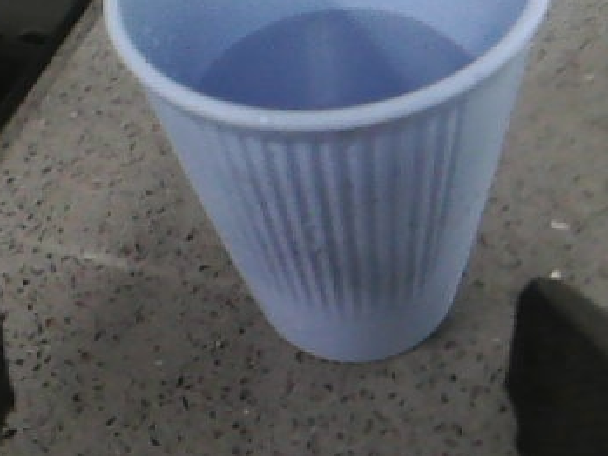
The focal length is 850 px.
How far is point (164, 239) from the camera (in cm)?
25.2
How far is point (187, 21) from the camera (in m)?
0.181
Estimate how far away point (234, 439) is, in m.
0.208
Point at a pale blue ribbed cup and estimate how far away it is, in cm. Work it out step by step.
Position in the image: (342, 206)
Endpoints: (106, 19), (500, 144)
Size in the image = sqrt((500 - 106)**2 + (144 - 19)**2) = 413 px
Physical size ~ 7.5 cm
Depth = focal length * physical size / size in the image = 850 * 7.5 / 413 = 15.4 cm
